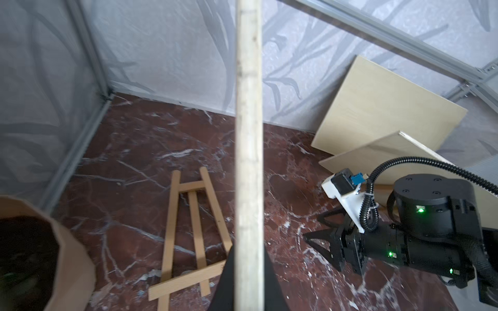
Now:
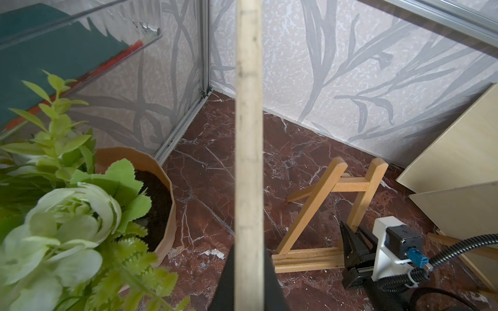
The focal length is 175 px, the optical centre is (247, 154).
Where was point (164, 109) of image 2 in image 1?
[44, 127]
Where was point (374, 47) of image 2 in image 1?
[269, 31]
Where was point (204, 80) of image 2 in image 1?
[100, 81]
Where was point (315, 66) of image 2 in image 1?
[222, 53]
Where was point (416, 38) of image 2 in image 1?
[299, 21]
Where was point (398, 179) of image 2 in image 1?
[312, 145]
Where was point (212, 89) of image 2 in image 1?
[114, 91]
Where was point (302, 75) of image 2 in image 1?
[212, 63]
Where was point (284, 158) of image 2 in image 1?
[214, 150]
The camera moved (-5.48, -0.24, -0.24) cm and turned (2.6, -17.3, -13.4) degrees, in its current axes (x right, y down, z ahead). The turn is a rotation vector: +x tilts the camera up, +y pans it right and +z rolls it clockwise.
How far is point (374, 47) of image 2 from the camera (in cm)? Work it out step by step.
Match in image 1: (269, 31)
Lens distortion: small, but non-square pixels can throw off triangulation
Depth ≈ 44.4 cm
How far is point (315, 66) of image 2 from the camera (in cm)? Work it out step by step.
Match in image 1: (222, 53)
Lens distortion: small, but non-square pixels can throw off triangulation
Depth ≈ 52.2 cm
